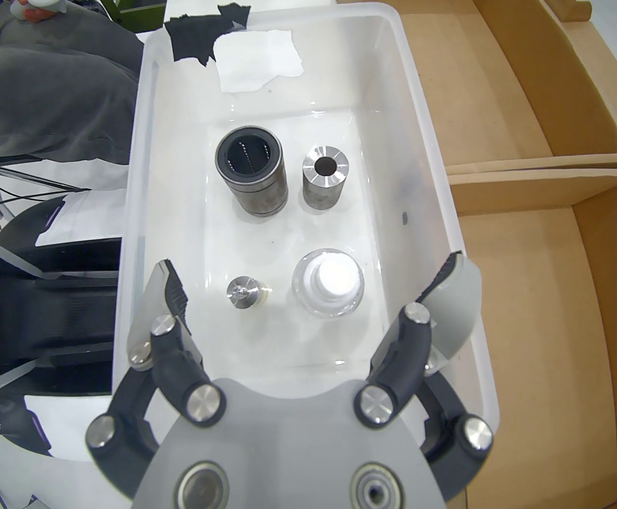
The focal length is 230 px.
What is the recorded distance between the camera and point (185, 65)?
7.62 inches

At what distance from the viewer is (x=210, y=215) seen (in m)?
0.24

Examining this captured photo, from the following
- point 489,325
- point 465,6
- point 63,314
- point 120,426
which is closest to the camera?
point 120,426

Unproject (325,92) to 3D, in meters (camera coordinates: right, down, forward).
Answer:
(0.024, -0.159, 0.236)

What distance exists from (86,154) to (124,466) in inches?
21.41

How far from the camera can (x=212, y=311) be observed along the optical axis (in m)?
0.22

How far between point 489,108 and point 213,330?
1.275 ft

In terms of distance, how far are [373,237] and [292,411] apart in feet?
0.64

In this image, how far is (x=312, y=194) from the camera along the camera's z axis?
8.11 inches

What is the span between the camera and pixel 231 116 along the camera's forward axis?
255 mm

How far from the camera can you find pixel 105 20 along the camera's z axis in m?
0.41

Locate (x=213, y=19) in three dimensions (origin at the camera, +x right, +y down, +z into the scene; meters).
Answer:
(-0.068, -0.173, 0.166)

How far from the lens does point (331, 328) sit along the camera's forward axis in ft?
0.69

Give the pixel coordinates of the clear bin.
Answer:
[424, 159]

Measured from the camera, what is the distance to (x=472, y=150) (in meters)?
0.24

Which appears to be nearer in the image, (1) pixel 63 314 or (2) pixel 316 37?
(2) pixel 316 37

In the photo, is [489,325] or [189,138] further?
[189,138]

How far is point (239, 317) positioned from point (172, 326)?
140 millimetres
